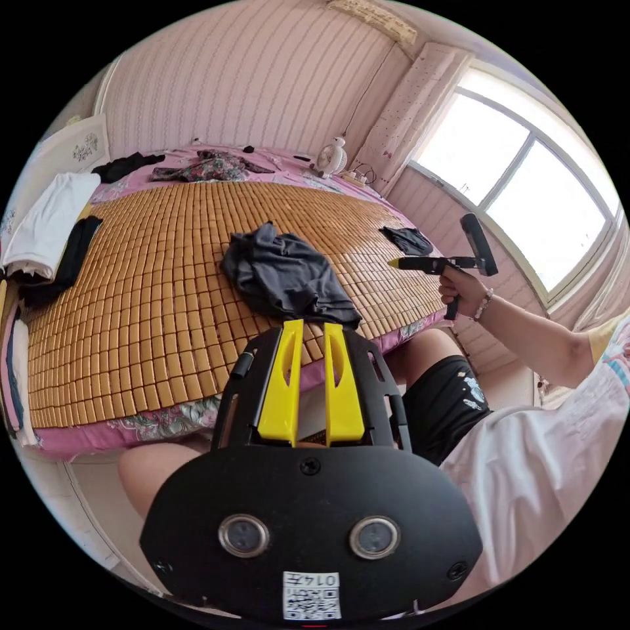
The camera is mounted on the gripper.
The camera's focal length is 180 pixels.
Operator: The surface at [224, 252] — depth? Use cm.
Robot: Looks like 43.0 centimeters.
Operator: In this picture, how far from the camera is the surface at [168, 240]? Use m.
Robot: Its depth is about 0.384 meters.
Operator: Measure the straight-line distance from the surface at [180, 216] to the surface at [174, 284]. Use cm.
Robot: 31.9 centimeters
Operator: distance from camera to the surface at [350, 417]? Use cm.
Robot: Close to 6.7 centimeters.
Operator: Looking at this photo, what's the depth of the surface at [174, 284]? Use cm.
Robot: Maybe 33.1 centimeters.
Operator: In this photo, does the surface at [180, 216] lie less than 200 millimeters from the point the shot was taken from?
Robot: no
